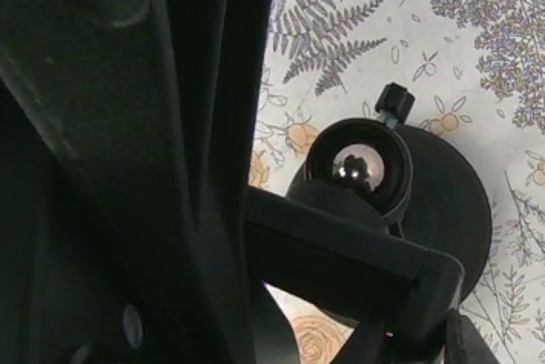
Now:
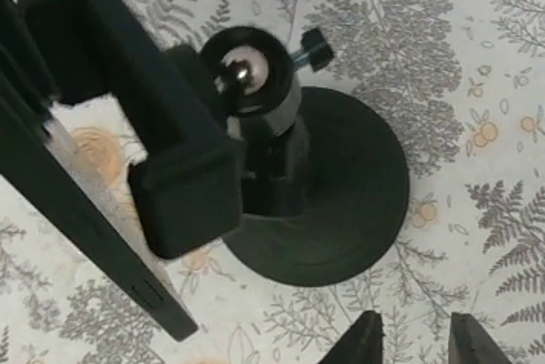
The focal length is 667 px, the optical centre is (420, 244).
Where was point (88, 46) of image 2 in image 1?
moved
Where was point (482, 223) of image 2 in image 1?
out of view
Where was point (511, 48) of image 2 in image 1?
out of view
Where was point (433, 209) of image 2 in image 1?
out of view
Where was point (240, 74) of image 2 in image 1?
moved
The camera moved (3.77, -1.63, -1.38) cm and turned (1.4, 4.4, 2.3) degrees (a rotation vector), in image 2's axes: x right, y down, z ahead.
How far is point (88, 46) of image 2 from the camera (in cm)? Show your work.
Same point in image 1: it moved, so can't triangulate
Depth by eye ≈ 16.9 cm
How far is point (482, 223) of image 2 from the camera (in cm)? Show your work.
Same point in image 1: out of view, so can't triangulate
Depth by eye ≈ 39.0 cm
